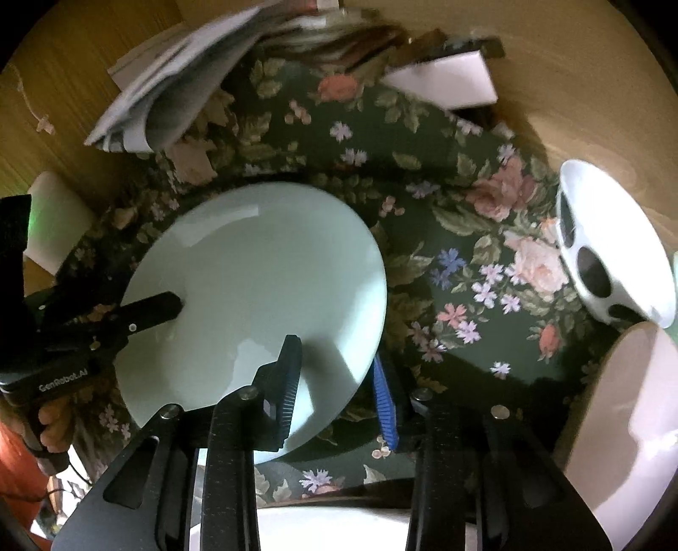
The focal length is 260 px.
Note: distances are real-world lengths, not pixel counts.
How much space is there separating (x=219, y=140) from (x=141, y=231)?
14.9 centimetres

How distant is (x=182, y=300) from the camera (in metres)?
0.157

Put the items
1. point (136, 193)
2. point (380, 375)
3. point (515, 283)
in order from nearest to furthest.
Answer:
1. point (380, 375)
2. point (515, 283)
3. point (136, 193)

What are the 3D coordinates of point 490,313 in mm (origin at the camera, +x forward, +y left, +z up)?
(127, -89, -18)

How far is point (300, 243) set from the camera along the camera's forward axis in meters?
0.150

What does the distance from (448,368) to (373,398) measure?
42mm

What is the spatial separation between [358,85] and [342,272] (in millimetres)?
99

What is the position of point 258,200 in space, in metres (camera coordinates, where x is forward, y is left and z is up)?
(0.163, 0.049, 0.053)

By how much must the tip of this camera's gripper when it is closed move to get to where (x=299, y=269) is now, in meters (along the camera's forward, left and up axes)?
(0.018, 0.020, 0.043)

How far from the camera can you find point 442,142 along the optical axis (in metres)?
0.122

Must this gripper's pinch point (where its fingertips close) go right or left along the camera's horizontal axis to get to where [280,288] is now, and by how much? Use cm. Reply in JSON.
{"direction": "left", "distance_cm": 3.1}

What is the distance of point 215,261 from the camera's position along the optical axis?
0.162m

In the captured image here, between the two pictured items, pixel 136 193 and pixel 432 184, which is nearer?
pixel 432 184

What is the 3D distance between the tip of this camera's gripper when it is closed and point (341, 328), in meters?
0.015

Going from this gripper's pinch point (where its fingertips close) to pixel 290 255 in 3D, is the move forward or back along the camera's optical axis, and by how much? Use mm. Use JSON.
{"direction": "forward", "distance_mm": 22}

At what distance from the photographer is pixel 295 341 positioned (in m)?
0.111

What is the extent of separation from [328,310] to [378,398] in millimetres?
55

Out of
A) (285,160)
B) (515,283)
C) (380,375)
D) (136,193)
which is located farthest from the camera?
(136,193)

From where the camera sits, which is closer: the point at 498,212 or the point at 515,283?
the point at 515,283

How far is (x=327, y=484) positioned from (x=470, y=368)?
93mm

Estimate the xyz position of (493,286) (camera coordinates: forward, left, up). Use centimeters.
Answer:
(13.3, -9.5, -0.3)

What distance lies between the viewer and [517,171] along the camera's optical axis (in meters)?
0.128

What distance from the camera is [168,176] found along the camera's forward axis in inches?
7.58

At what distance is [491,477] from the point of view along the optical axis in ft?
0.143

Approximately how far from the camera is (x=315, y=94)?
0.111 metres

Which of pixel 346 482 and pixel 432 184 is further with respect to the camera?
pixel 432 184

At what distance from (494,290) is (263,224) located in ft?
0.480
